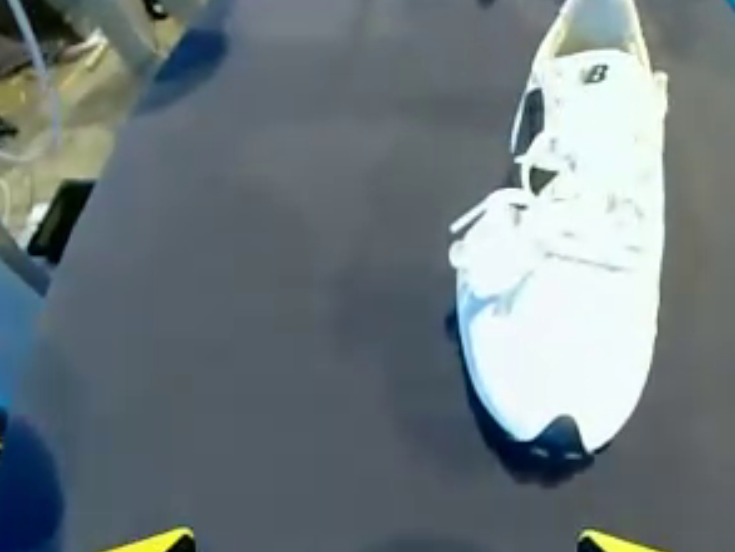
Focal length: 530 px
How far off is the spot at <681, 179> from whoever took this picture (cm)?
Approximately 33.7 cm.
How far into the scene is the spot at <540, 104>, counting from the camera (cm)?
Approximately 27.1 cm.
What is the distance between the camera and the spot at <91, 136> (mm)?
Approximately 1701 mm.
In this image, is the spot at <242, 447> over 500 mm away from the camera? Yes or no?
No
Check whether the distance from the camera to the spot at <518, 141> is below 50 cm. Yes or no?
Yes
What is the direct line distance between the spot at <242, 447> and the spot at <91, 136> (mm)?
Straight line: 1820 mm.
